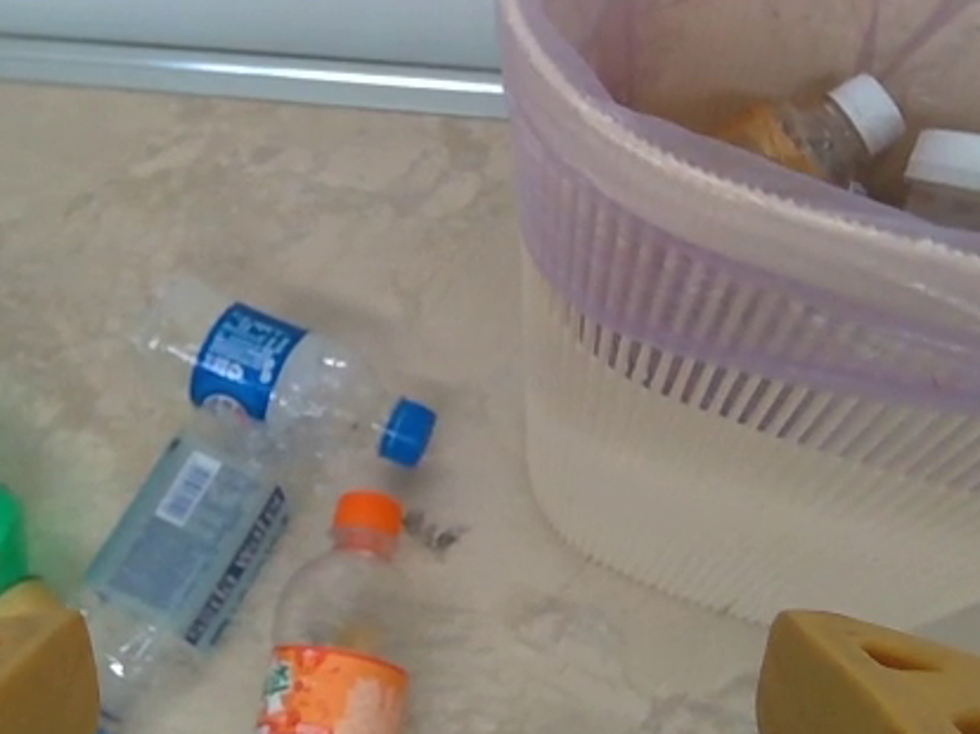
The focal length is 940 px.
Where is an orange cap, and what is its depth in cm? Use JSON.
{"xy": [375, 512], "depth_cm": 41.1}
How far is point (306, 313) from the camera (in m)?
0.52
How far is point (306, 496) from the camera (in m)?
0.46
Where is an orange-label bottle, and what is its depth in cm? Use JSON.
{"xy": [334, 702], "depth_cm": 35.4}
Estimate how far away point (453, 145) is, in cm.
57.7
